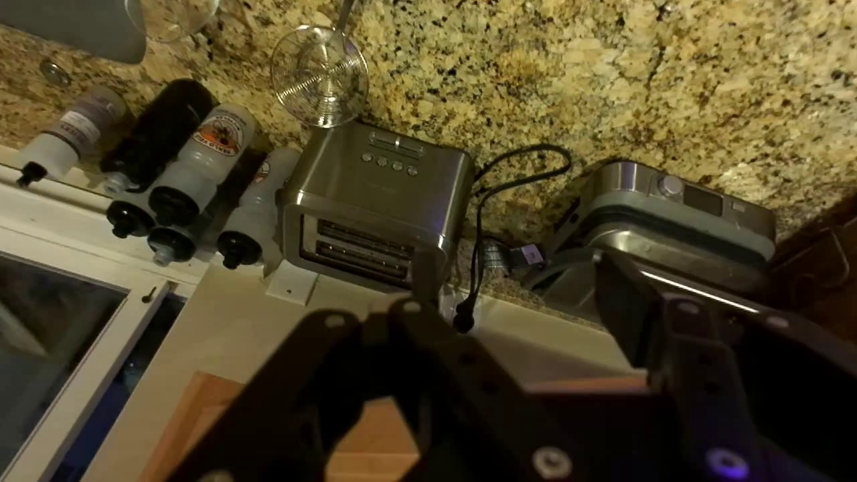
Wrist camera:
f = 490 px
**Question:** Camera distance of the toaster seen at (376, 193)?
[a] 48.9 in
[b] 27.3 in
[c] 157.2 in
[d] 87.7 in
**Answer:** b

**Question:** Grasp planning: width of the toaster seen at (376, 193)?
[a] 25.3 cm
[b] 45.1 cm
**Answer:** a

